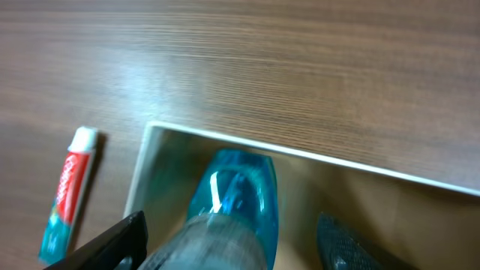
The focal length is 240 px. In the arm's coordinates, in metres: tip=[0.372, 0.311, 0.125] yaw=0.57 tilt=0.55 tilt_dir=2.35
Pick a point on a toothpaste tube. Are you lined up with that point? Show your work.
Toothpaste tube: at (67, 202)
Where the gripper would land: (256, 187)
Error right in the picture: about -0.183 m
Error up in the picture: about -0.016 m
Picture right, in the arm's axes = (cos(yaw), sin(yaw)) = (cos(0.57), sin(0.57)) = (0.842, 0.540)
Picture up, in the arm's axes = (-sin(yaw), cos(yaw)) = (-0.540, 0.842)
Move = error right * picture right + error up * picture up = -0.183 * (0.842, 0.540) + (-0.016) * (-0.540, 0.842) = (-0.145, -0.112) m
Target = tip + move = (0.372, 0.311) + (-0.145, -0.112) = (0.227, 0.199) m
Distance to move = sqrt((-0.145)^2 + (-0.112)^2) = 0.183 m
Lined up (within 0.02 m)? 0.183 >= 0.02, so no
